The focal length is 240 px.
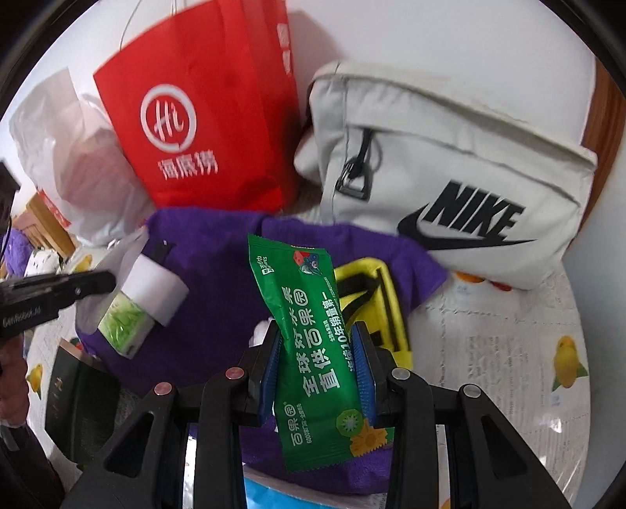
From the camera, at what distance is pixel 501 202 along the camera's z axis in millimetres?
156

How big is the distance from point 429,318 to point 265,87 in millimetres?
265

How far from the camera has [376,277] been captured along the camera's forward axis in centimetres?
18.5

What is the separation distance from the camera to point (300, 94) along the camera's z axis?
0.253 meters

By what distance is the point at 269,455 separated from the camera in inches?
4.83

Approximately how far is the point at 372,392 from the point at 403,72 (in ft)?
0.732

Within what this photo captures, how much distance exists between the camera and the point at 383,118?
16.4cm

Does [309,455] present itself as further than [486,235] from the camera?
No

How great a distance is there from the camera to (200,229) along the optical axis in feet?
0.851

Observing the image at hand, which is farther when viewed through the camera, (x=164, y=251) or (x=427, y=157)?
(x=164, y=251)

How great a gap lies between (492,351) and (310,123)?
0.306 m

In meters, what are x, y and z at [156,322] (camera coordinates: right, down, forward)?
(-0.165, 0.057, 0.202)

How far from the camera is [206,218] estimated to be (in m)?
0.258

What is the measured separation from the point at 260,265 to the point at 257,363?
5.7 centimetres

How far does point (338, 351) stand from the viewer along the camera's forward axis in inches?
4.00

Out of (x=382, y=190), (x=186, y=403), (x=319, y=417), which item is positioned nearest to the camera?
(x=186, y=403)

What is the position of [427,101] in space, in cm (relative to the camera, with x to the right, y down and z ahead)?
(8.7, -13.2, 14.5)
